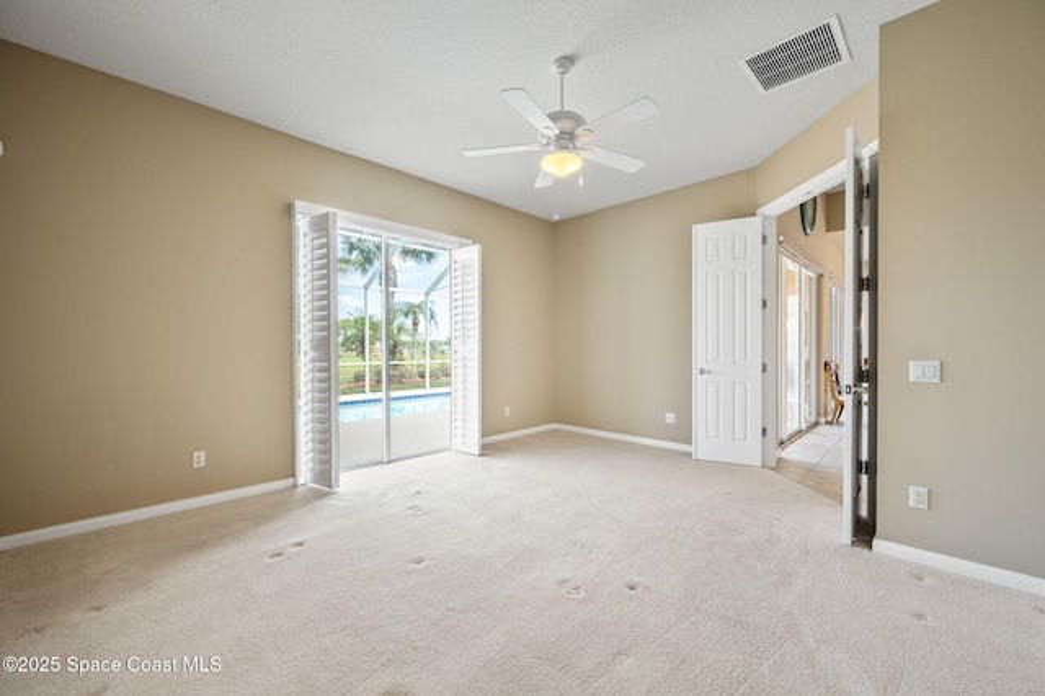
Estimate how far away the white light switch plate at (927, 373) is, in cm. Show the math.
Endpoints: (908, 372), (942, 372)
Real span ≈ 18.7 cm
Apparent span = 942 - 908 = 34 px
Focal length ≈ 440 px
Distance from the camera = focal length * real span / apparent span = 440 * 18.7 / 34 = 242.0 cm
